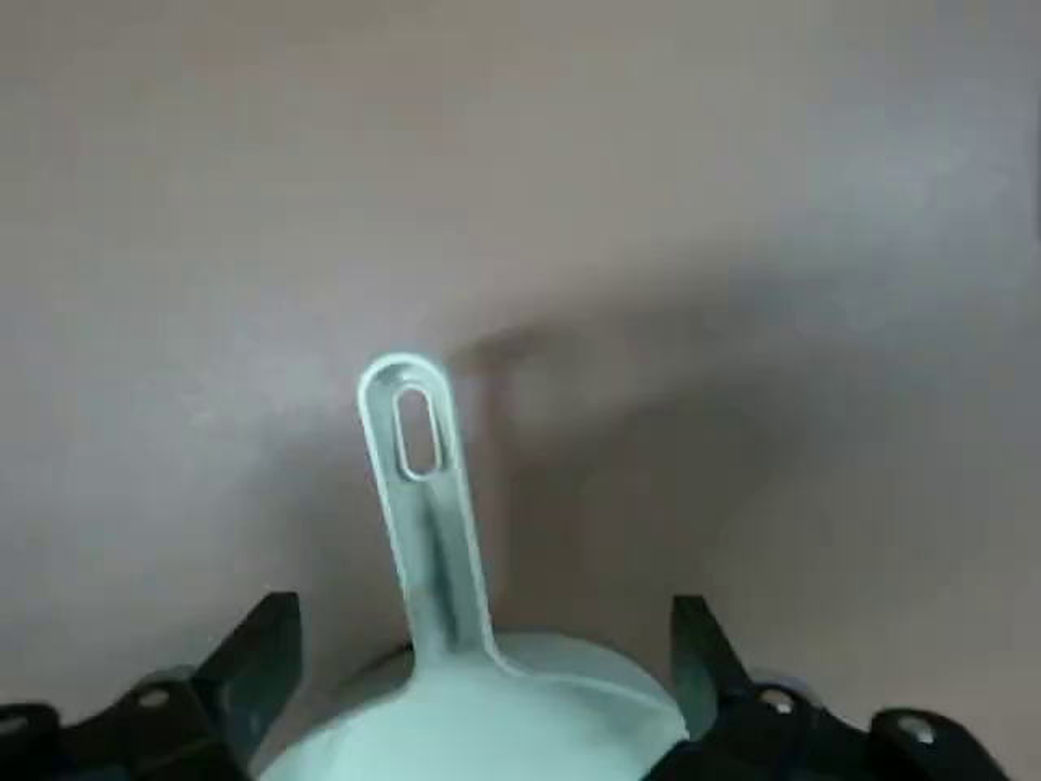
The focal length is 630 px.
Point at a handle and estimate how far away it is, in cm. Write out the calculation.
Position in the image: (428, 513)
Edges: (384, 516), (469, 498)
Apparent size = √((469 − 384)² + (516 − 498)²) = 87 px
Actual size ≈ 3.0 cm
Distance from the camera = focal length × actual size / apparent size = 630 × 3.0 / 87 = 21.7 cm
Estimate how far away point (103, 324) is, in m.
0.29
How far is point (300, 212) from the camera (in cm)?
28.8
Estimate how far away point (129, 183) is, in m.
0.28
